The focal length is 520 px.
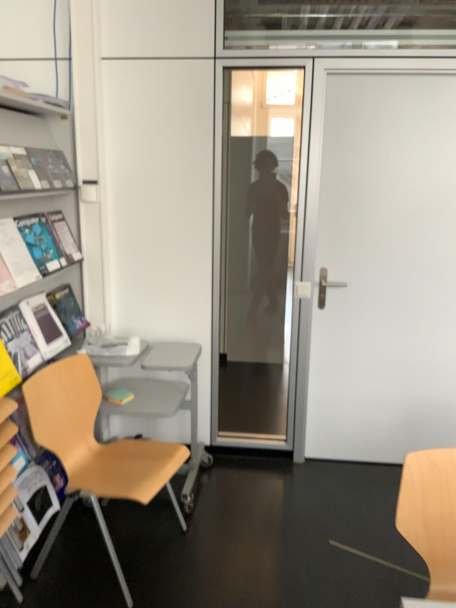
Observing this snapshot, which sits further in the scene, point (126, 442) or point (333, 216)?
point (333, 216)

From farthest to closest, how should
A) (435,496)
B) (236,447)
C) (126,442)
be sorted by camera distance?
(236,447) → (126,442) → (435,496)

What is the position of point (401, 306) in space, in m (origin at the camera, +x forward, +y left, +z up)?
(2.78, -0.92, -0.01)

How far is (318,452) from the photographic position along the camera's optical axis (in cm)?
303

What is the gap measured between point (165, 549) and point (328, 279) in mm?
1523

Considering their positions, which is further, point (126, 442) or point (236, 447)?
point (236, 447)

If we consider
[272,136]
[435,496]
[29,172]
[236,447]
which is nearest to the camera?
[435,496]

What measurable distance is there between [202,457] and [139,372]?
0.56 meters

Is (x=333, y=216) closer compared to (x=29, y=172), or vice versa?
(x=29, y=172)

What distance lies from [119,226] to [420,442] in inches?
80.9

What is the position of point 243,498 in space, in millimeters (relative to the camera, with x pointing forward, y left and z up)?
(2666, -78, -985)

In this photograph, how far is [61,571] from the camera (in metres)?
2.17

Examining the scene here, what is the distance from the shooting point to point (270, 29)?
3402 millimetres

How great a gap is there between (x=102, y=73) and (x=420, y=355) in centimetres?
220

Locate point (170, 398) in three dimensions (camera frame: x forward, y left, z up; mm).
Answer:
(2684, 294, -485)

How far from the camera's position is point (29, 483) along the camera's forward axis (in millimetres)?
2362

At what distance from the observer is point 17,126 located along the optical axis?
2235 mm

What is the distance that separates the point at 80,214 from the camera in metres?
2.68

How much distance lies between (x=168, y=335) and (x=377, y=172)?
1.39 meters

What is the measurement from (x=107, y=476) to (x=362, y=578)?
3.69 feet

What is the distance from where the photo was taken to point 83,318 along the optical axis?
9.24 feet

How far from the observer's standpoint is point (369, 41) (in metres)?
2.96

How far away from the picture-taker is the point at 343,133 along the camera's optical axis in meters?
2.60
